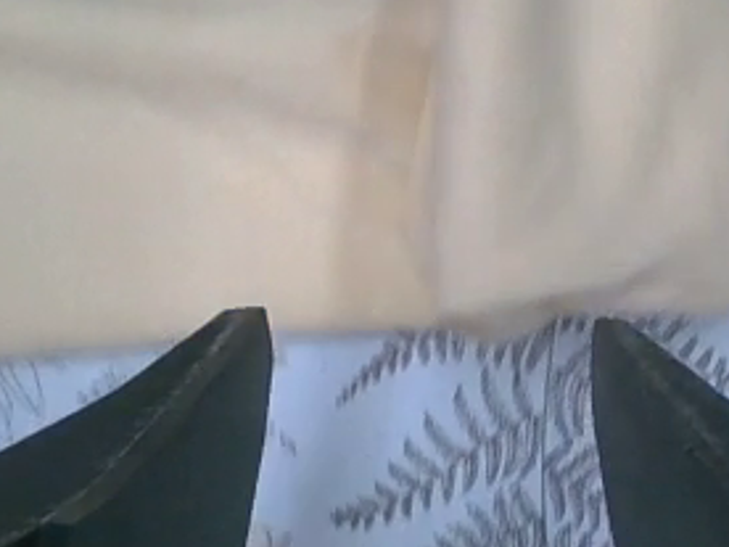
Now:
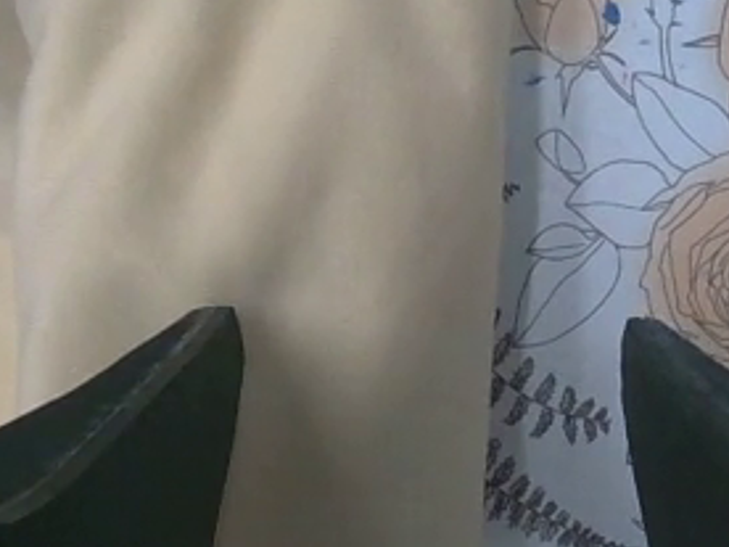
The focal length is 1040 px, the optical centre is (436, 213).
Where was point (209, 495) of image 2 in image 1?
on the gripper
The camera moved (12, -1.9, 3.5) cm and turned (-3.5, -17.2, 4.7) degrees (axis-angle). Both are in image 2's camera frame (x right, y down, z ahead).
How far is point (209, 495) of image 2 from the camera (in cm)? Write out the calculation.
Same point in image 1: it moves with the camera, so can't triangulate
Estimated depth ≈ 13.4 cm
